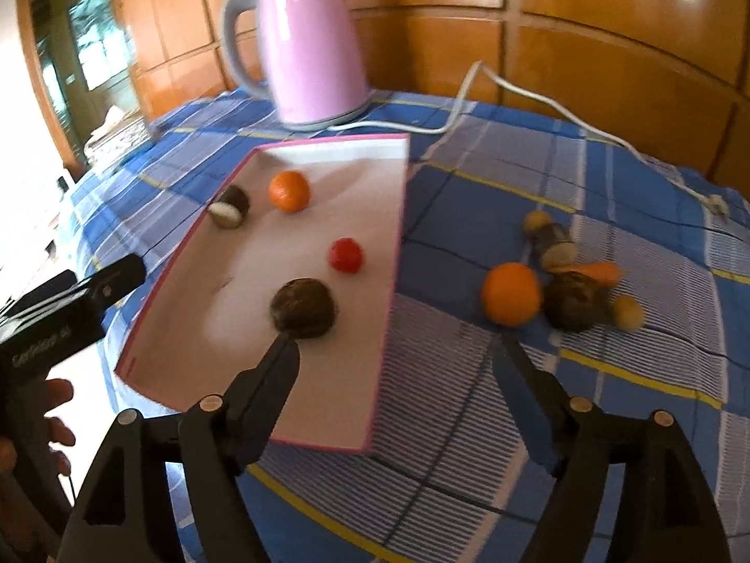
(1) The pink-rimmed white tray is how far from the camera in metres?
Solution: The depth is 0.159 m.
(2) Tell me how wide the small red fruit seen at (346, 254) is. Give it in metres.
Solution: 0.025 m, roughly.
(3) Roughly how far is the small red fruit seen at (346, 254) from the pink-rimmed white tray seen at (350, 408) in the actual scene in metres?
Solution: They're about 0.101 m apart.
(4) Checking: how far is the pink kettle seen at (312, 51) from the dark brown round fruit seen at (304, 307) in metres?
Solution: Somewhere around 0.335 m.
